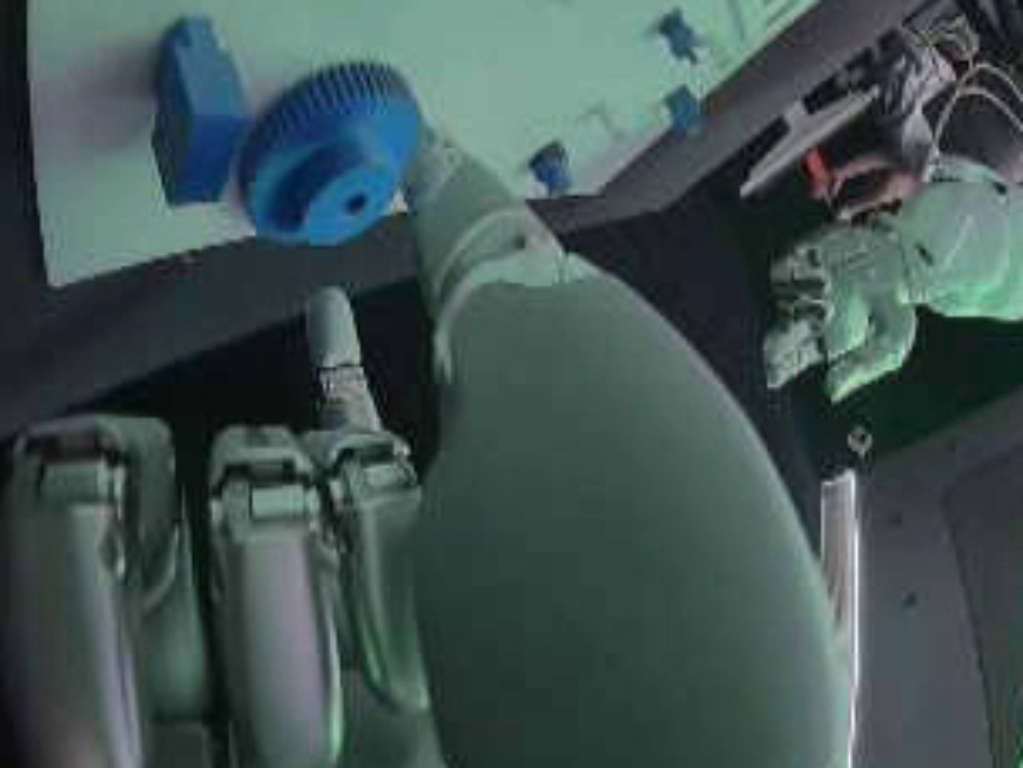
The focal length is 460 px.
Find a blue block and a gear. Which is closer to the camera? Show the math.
Blue block: at (200, 112), depth ≈ 6.6 cm
Gear: at (328, 149), depth ≈ 11.5 cm
Comparison: 6.6 < 11.5
Closer to the camera: blue block
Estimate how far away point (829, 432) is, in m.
2.26
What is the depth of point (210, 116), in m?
0.07
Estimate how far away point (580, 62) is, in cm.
17.6
